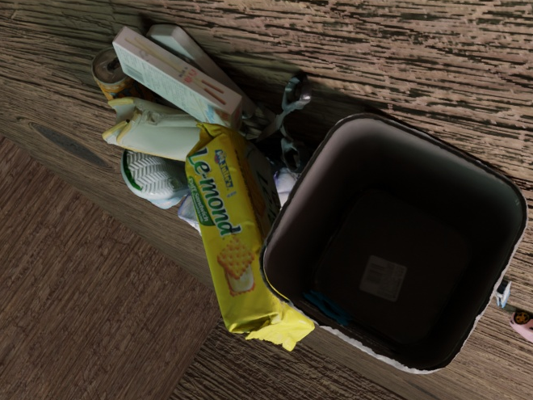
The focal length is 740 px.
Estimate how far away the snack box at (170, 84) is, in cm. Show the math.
Edge pixels: (112, 42), (239, 119)
Actual size ≈ 16.6 cm
Size in pixels = √((239 - 112)² + (119 - 42)²) = 149 px
Distance from the camera = focal length · actual size / size in pixels = 740 · 16.6 / 149 = 82.4 cm
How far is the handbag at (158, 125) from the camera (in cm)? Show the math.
Edge pixels: (109, 106), (200, 129)
Actual size ≈ 12.0 cm
Size in pixels = √((200 - 109)² + (129 - 106)²) = 94 px
Distance from the camera = focal length · actual size / size in pixels = 740 · 12.0 / 94 = 94.5 cm
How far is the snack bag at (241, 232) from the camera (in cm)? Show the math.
Edge pixels: (214, 125), (275, 344)
Actual size ≈ 25.0 cm
Size in pixels = √((275 - 214)² + (344 - 125)²) = 227 px
Distance from the camera = focal length · actual size / size in pixels = 740 · 25.0 / 227 = 81.5 cm
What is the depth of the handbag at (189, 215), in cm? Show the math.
Edge pixels: (177, 215), (297, 178)
Actual size ≈ 17.4 cm
Size in pixels = √((297 - 177)² + (215 - 178)²) = 126 px
Distance from the camera = focal length · actual size / size in pixels = 740 · 17.4 / 126 = 102.2 cm
